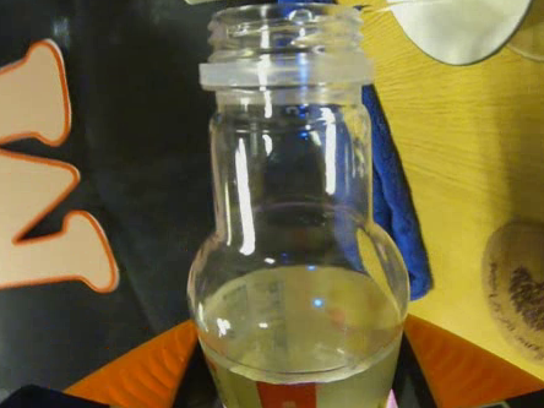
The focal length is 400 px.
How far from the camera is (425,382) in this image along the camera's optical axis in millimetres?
93

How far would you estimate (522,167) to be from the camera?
15.9cm

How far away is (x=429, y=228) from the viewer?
0.29 meters

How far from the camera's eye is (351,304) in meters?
0.09

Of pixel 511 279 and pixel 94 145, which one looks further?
pixel 94 145

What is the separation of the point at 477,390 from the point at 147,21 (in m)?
0.50

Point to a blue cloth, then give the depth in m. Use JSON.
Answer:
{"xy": [393, 192], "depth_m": 0.295}

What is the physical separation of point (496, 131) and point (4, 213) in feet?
1.75

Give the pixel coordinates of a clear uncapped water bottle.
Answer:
[295,192]

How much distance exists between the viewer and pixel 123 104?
43.8 centimetres

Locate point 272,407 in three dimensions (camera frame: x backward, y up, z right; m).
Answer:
(-0.095, -0.064, -0.001)

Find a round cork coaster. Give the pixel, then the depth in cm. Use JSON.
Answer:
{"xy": [540, 292], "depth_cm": 16.4}

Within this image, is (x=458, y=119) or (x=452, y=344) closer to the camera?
(x=452, y=344)

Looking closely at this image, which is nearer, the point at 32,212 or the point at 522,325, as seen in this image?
the point at 522,325

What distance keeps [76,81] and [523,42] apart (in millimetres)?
467

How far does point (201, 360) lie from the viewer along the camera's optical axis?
0.12m

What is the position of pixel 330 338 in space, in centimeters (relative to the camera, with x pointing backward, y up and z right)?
(-8.9, -3.7, 1.3)

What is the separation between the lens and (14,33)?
1.263 ft

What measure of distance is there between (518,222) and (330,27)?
0.534ft

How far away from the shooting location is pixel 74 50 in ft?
1.34
